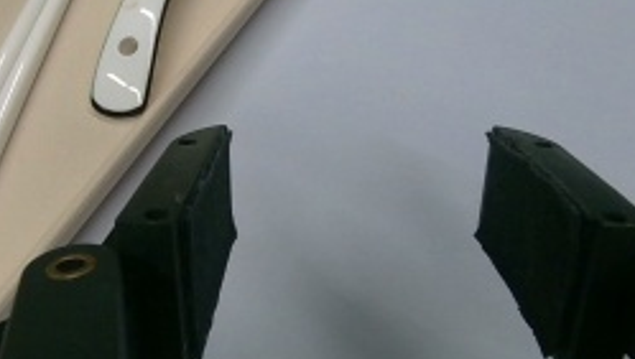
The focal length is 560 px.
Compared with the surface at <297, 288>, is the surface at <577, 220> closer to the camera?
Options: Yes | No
Yes
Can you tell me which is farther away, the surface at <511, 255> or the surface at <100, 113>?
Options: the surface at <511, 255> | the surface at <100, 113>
the surface at <100, 113>
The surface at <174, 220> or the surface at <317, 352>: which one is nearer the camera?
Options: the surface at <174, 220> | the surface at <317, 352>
the surface at <174, 220>
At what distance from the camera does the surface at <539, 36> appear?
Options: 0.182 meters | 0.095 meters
0.182 meters
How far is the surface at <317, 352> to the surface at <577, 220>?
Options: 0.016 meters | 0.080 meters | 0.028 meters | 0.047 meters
0.080 meters
